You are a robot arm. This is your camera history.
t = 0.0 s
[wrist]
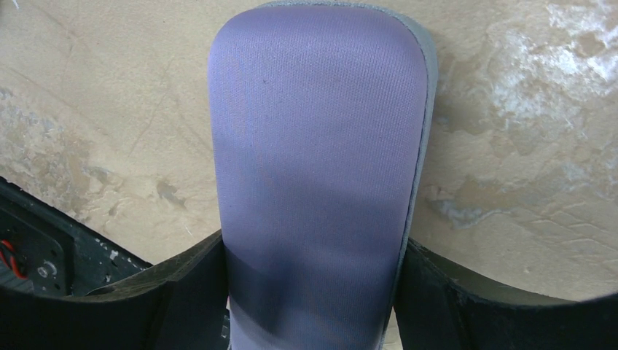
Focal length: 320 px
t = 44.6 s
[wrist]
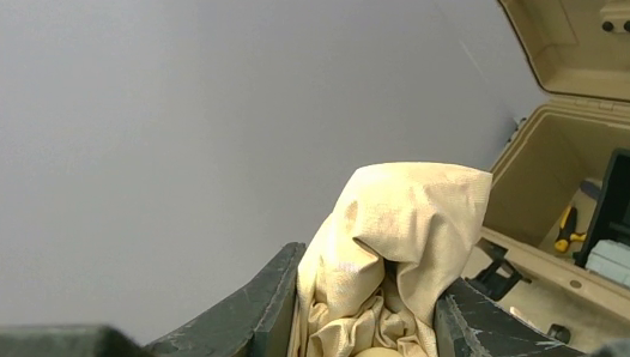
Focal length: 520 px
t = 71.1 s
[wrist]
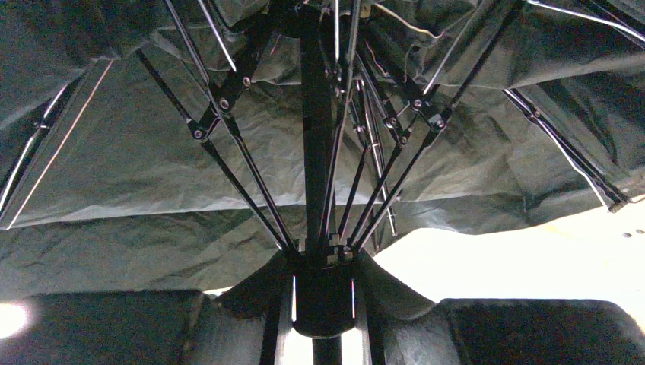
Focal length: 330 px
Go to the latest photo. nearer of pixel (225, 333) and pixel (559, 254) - pixel (225, 333)
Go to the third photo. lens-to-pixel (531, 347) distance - 3 cm
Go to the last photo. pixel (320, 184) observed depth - 13 cm
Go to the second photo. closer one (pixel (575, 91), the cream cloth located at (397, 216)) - the cream cloth located at (397, 216)
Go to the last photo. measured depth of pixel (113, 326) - 3 cm
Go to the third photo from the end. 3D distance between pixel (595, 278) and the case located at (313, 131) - 14 cm
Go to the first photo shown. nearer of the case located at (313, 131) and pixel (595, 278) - the case located at (313, 131)
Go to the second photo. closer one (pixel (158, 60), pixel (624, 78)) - pixel (624, 78)
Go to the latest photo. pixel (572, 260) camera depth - 64 cm
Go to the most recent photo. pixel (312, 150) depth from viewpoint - 13 cm
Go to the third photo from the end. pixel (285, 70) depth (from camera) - 8 cm
